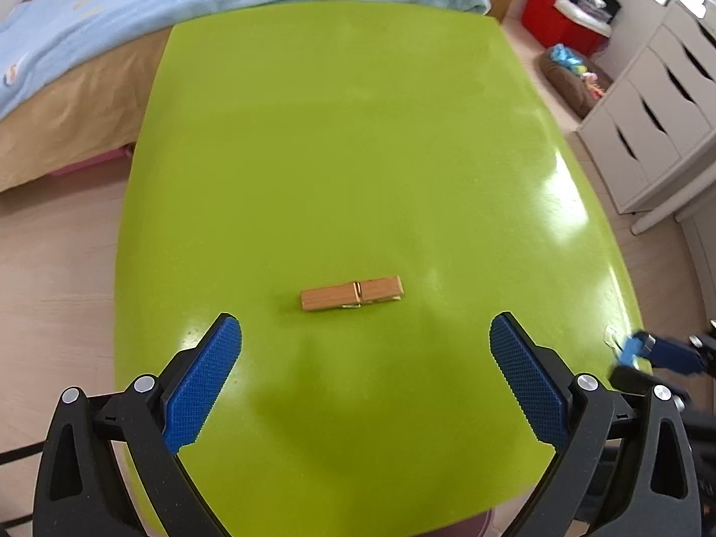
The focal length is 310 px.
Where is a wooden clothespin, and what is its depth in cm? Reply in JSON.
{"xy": [349, 295], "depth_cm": 17.7}
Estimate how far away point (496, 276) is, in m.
0.207
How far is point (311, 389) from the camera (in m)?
0.162
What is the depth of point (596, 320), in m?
0.202
